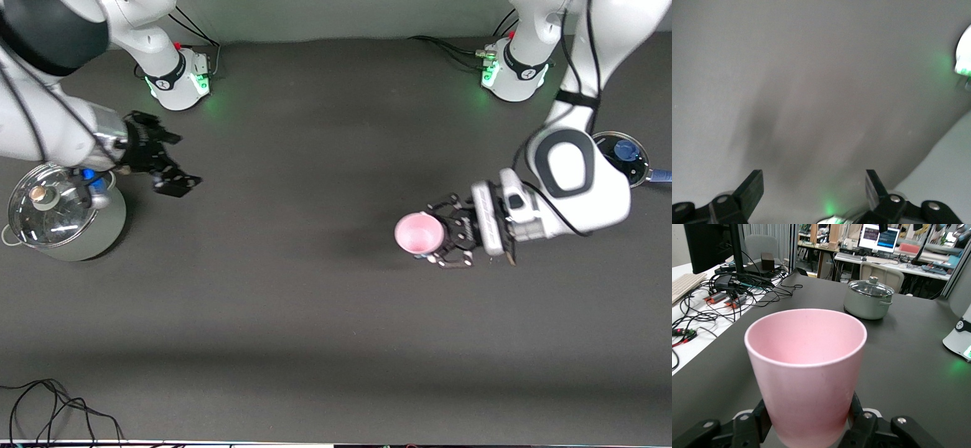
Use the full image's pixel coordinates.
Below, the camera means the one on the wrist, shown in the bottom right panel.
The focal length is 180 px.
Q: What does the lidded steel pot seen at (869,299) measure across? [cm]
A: 23.1 centimetres
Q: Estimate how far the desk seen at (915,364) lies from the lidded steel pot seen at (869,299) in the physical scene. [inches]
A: 14.0 inches
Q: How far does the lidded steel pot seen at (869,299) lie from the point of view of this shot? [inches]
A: 33.7 inches
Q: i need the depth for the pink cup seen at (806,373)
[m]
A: 0.084 metres
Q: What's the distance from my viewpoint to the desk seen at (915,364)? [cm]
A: 69.2 centimetres
